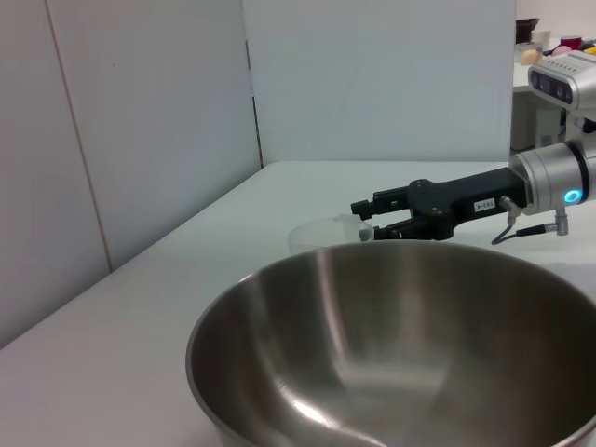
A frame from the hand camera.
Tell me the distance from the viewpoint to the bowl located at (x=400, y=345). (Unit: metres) Approximately 0.406 metres.
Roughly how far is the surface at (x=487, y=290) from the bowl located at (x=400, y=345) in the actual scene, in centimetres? Looks like 7.3 centimetres.
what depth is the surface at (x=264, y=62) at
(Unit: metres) Estimated at 0.901 metres.
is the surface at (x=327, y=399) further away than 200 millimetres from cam Yep.
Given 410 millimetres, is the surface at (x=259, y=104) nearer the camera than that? Nope.
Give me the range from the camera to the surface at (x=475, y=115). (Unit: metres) The camera is 0.823 metres from the surface at (x=475, y=115).
